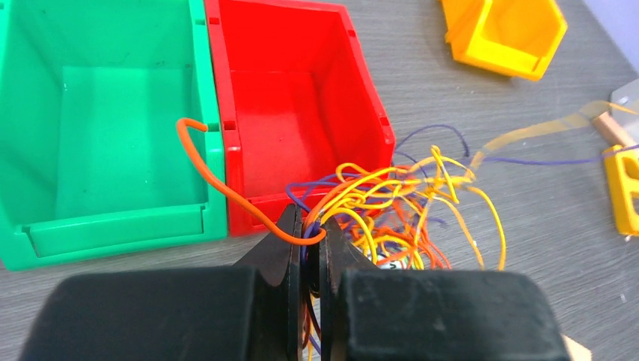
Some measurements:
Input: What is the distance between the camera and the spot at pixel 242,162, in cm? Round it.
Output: 20 centimetres
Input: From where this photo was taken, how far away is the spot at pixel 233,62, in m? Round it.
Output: 0.30 metres
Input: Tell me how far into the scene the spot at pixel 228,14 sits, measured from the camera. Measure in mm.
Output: 256 millimetres
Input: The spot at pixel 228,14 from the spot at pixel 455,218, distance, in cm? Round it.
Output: 28 centimetres
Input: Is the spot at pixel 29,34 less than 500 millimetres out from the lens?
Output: yes
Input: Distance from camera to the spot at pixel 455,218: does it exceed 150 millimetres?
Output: yes
